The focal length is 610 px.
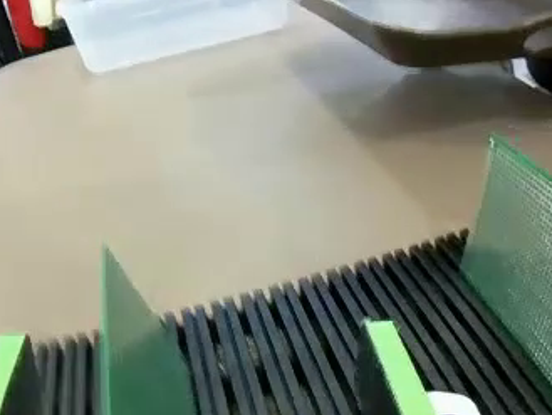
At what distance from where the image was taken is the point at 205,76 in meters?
0.69

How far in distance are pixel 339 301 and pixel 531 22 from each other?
0.22m

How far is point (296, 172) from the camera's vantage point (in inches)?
17.75

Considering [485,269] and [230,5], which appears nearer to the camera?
[485,269]

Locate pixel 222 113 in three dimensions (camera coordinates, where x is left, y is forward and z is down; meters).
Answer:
(0.051, 0.579, -0.091)

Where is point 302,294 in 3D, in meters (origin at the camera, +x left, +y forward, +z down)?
(-0.014, 0.312, 0.045)

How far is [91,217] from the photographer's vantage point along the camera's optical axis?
43.9 centimetres

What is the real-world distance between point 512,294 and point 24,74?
810 mm

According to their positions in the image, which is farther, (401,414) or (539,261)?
(539,261)

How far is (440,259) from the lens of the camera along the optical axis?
1.030 feet

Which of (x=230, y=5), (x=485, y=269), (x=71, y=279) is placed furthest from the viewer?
(x=230, y=5)

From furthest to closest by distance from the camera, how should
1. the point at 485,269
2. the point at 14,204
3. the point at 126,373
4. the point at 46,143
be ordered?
1. the point at 46,143
2. the point at 14,204
3. the point at 485,269
4. the point at 126,373

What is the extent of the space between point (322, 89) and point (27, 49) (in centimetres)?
172.6

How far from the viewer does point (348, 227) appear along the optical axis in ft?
1.24

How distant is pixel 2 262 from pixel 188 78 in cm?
36.7

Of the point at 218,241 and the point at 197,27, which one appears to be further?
the point at 197,27

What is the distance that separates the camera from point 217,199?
0.43 m

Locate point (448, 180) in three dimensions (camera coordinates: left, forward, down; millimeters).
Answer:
(-120, 409, -17)

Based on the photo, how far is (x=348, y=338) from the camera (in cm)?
27.7

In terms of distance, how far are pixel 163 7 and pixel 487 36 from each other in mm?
492

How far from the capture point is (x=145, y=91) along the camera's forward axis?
68.1 cm

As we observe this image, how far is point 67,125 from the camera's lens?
2.054 ft

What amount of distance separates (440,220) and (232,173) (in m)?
0.17
